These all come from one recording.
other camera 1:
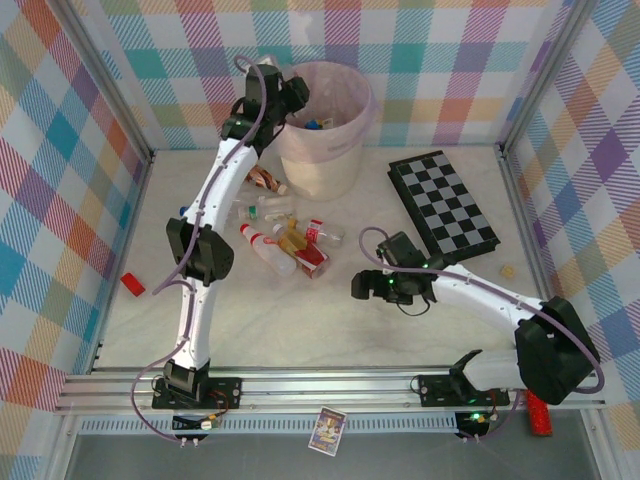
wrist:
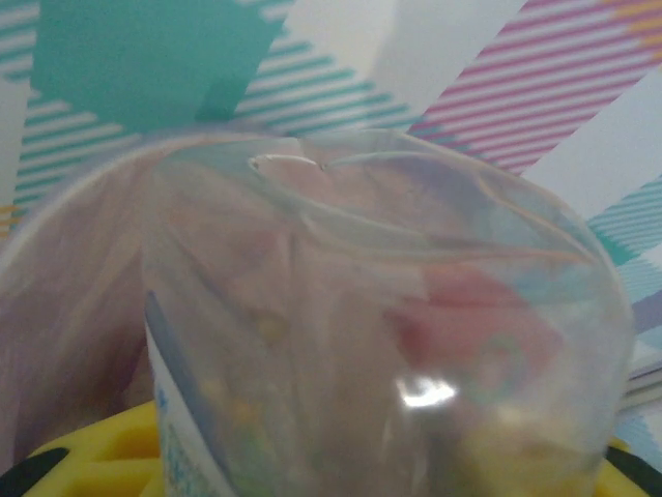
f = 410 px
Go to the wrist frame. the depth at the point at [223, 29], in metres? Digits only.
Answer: 0.178
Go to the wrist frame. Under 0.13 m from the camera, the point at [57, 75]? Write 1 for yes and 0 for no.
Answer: 0
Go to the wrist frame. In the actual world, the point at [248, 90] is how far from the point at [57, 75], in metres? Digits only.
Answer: 0.087
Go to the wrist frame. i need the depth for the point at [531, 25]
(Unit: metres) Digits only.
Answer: 0.190
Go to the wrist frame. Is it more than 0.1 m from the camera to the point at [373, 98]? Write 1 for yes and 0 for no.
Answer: 1
